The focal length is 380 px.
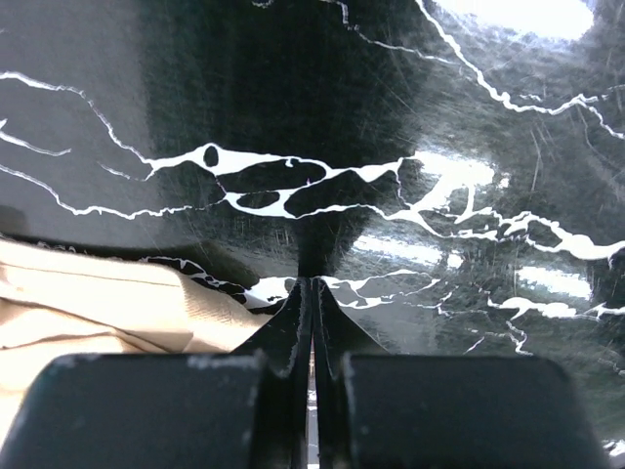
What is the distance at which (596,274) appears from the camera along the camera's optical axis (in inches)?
5.22

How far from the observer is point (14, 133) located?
11.5cm

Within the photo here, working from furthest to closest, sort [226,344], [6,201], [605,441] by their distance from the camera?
[605,441], [226,344], [6,201]

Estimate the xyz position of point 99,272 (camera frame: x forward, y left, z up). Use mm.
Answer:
(151, 87, -13)

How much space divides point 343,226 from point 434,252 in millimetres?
33

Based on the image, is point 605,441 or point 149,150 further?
point 605,441

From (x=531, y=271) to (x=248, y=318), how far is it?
110 mm

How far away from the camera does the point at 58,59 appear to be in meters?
0.099

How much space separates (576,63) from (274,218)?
9.2 cm

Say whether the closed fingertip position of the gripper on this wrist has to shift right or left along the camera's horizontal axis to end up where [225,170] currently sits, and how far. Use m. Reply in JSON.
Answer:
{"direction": "left", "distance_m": 0.026}

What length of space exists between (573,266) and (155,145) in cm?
14.3

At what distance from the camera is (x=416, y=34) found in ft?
0.285

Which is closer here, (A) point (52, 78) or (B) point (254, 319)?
(A) point (52, 78)

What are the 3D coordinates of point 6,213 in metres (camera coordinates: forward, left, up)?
(0.139, 0.114, 0.009)

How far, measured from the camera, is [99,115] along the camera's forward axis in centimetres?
10.9

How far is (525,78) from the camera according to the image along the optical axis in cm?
9.1

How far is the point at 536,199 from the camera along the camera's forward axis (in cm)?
11.4

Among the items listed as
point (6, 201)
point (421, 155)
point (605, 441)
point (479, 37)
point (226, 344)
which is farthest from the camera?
point (605, 441)

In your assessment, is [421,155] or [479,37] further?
[421,155]

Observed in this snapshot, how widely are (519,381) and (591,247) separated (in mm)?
118

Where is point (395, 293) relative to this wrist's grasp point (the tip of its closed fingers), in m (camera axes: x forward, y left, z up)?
(0.001, -0.033, -0.002)

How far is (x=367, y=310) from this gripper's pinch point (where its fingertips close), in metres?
0.027

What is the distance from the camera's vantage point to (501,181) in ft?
0.364

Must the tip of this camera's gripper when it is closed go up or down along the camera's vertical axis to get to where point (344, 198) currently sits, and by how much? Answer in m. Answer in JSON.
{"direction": "up", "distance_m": 0.032}

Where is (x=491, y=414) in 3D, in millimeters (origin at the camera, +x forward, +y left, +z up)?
(31, -14, -14)

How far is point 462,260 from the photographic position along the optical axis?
0.134m

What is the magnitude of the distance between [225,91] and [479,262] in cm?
10.0
